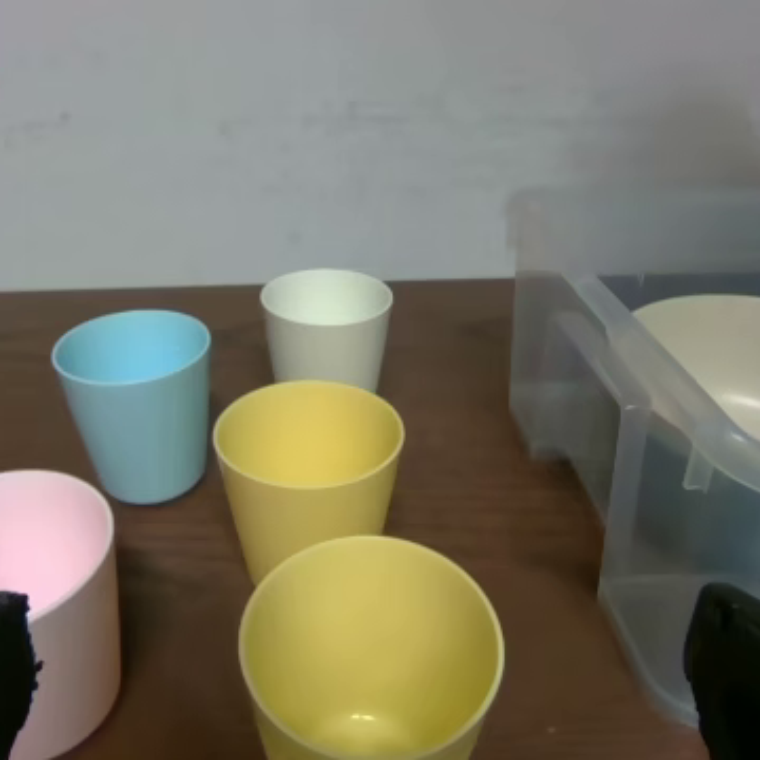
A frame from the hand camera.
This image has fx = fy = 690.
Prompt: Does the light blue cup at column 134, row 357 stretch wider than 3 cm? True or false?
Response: true

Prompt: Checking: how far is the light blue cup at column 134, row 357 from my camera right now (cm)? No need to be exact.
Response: Its depth is about 36 cm.

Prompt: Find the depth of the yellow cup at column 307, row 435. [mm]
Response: It's about 318 mm away.

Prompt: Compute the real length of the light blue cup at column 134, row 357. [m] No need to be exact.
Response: Roughly 0.10 m.

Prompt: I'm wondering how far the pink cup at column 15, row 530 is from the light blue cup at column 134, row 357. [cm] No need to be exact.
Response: Somewhere around 13 cm.

